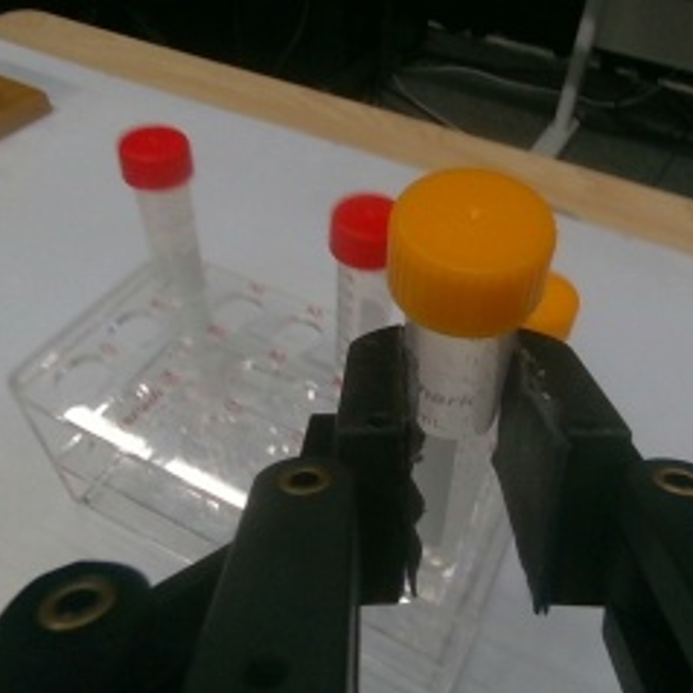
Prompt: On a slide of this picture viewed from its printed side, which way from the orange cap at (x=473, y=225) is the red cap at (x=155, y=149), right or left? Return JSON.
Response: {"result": "left"}

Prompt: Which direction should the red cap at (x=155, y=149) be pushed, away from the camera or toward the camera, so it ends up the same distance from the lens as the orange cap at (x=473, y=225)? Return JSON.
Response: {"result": "toward the camera"}

